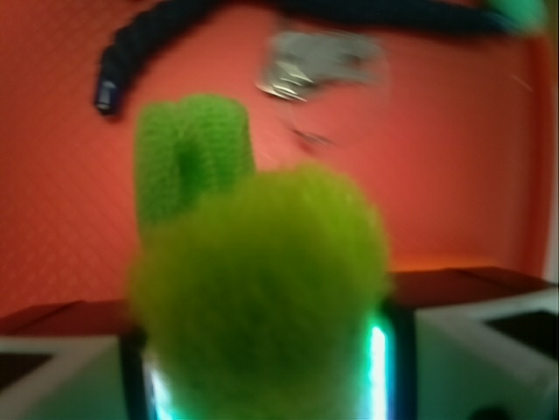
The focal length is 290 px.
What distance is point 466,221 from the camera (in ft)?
0.531

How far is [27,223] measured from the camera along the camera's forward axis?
5.39 inches

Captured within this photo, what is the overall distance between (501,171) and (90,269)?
238mm

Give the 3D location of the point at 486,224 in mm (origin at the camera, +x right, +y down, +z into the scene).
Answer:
(131, 6, 163)

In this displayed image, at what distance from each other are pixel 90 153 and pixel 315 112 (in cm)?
11.5

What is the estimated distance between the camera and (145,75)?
13.9 cm

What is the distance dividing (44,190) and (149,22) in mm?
98

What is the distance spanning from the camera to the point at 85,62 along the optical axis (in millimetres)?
136

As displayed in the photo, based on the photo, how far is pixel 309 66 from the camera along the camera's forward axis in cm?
14.7

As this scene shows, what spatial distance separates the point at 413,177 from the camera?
0.157 meters

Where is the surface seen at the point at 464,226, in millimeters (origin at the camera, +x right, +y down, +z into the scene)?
(115, 7, 162)

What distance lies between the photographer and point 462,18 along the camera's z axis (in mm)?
148

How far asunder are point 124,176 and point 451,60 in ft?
0.630

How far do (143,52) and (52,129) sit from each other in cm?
5.9

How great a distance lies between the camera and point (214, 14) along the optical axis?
5.53 inches

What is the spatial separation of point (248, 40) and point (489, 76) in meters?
0.145

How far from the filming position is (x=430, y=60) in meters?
0.156

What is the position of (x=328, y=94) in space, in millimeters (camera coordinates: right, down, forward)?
(33, -62, 149)
